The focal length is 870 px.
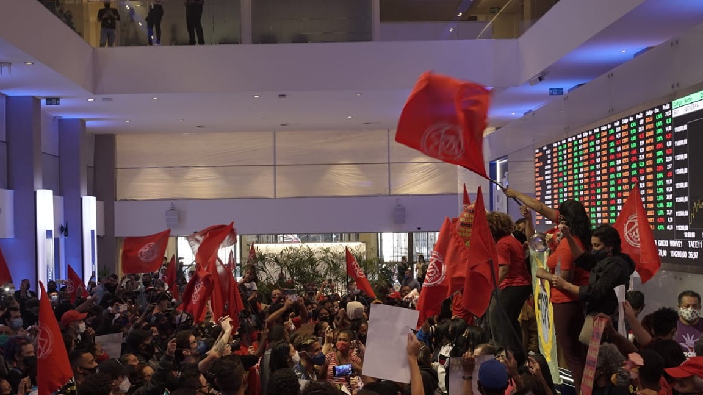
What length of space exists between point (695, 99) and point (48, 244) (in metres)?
15.8

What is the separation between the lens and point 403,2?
1894 centimetres

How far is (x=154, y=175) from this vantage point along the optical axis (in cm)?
2687

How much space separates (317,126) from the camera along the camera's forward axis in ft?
84.5

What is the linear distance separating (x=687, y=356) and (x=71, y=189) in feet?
62.3

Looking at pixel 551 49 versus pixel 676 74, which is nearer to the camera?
pixel 676 74

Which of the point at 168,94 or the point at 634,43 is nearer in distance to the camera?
the point at 634,43

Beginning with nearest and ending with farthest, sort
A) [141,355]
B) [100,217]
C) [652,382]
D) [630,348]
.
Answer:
[652,382] → [630,348] → [141,355] → [100,217]

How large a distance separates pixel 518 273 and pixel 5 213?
47.6 feet

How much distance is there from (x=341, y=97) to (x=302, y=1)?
2.39 meters

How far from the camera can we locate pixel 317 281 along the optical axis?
2026 cm

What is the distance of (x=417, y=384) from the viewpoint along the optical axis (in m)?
4.17

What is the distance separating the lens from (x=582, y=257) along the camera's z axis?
566 centimetres

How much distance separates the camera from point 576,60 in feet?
49.3

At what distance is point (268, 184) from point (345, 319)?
17.1m

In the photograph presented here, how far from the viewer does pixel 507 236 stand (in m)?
6.81

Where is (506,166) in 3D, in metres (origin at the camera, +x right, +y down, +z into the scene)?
(3.25, -0.64, 18.52)

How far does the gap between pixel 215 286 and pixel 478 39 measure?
11.0 m

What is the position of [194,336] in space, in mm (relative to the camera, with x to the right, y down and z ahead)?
(-1411, 1252, 7742)

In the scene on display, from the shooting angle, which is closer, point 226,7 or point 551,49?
point 551,49

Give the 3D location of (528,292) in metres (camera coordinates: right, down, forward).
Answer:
(1.40, 0.75, 6.98)

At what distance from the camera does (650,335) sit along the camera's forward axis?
661 cm

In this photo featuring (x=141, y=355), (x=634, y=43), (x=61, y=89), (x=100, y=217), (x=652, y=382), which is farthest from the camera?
(x=100, y=217)
